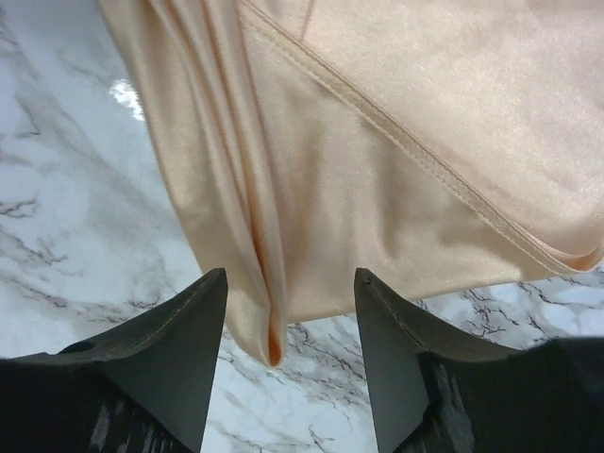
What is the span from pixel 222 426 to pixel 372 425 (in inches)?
3.83

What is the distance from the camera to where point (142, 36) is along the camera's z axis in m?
0.150

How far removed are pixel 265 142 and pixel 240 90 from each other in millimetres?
25

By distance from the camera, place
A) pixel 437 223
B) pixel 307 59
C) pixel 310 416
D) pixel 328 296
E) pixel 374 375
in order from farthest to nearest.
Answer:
pixel 310 416
pixel 328 296
pixel 437 223
pixel 307 59
pixel 374 375

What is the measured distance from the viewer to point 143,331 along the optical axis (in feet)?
0.280

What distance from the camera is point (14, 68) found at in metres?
0.159

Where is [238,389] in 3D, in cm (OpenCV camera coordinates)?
(-4.1, 9.9, 22.7)

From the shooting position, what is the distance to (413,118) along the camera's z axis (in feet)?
0.534

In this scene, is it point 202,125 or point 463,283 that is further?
point 463,283

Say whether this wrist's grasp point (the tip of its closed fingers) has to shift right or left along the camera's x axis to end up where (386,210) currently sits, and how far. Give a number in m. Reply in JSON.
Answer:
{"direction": "right", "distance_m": 0.046}

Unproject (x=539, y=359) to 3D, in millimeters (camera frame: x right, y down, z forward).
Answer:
(24, 13, 38)

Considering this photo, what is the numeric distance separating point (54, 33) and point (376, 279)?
0.165 metres

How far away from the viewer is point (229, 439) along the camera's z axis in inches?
9.63

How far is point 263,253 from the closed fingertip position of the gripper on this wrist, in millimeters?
28

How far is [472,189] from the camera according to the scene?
17.0 centimetres

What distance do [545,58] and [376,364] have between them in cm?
14.4

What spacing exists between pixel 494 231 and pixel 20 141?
0.743 ft

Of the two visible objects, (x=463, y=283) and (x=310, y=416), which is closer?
(x=463, y=283)

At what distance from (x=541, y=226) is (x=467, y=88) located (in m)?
0.079

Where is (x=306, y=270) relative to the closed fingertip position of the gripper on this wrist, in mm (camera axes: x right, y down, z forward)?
(7, 2, 44)

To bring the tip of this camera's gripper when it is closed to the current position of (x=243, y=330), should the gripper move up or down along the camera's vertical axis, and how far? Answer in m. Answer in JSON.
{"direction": "down", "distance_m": 0.031}

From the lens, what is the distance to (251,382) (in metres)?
0.224

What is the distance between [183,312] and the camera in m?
0.098

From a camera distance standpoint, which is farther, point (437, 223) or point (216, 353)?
point (437, 223)

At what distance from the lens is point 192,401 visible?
0.102 m

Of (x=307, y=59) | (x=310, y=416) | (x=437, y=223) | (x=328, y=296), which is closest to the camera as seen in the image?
(x=307, y=59)

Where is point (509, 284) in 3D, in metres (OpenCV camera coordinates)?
(0.108, 0.030, 0.194)
